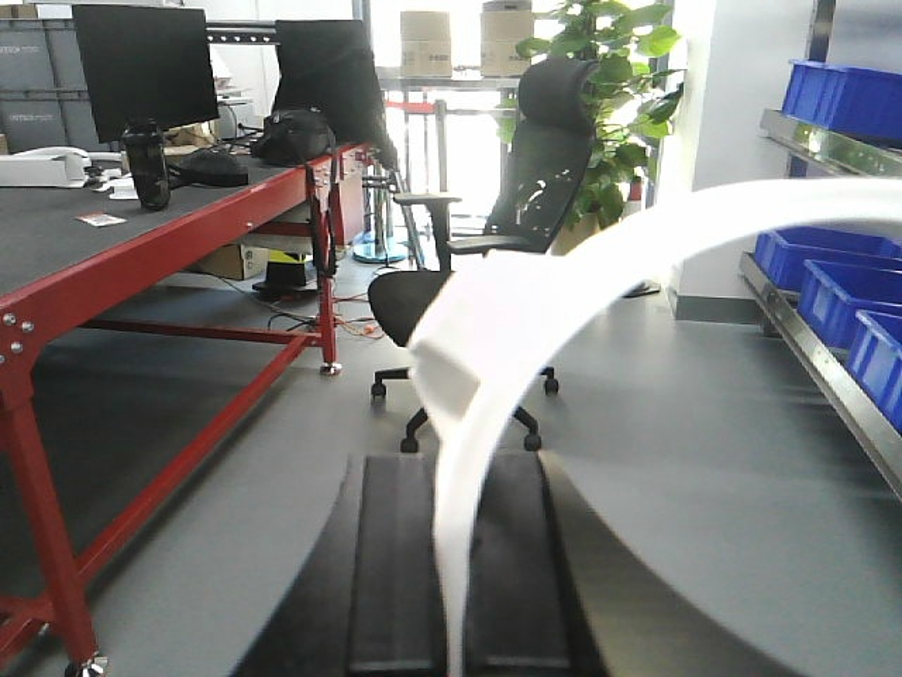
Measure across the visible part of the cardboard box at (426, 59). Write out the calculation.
True span ≈ 22.0 cm
Endpoints: (402, 59), (450, 59)
Span in the image = 450 − 402 = 48 px
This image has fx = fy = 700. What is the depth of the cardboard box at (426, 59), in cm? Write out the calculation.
Distance from the camera = focal length × true span ÷ span in the image = 700 × 22.0 ÷ 48 = 320.8 cm
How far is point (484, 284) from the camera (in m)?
0.10
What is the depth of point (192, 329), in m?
2.56
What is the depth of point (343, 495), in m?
0.10
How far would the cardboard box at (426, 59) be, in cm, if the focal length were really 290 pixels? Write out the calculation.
Distance from the camera = focal length × true span ÷ span in the image = 290 × 22.0 ÷ 48 = 132.9 cm
